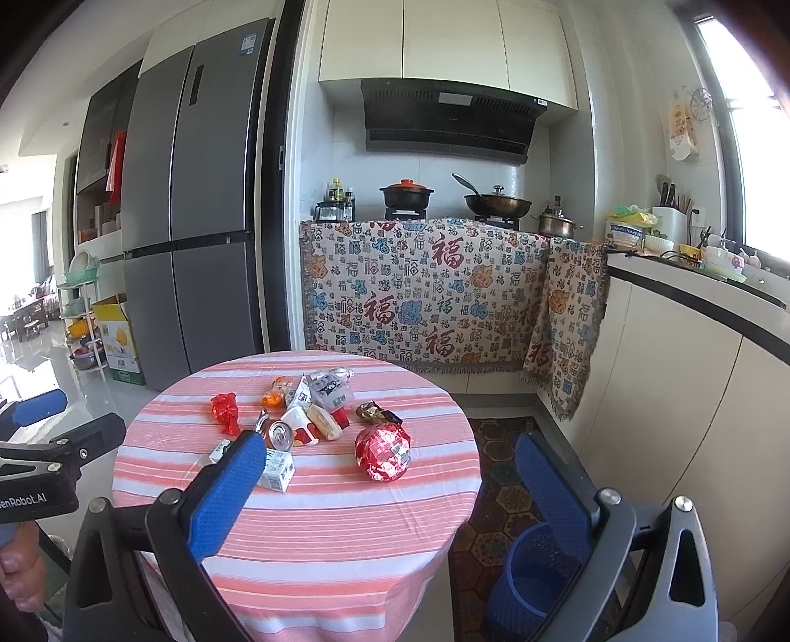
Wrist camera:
How far should the jaws open to grab the wrapper located at x=382, y=447? Give it in centimetres. 7.7 cm
Depth estimate for the round blue perforated plastic wastebasket, please. Give it in centimetres. 48.9 cm
Estimate the distance between the camera and the wrapper located at x=382, y=447. Give it in centimetres. 40.3 cm
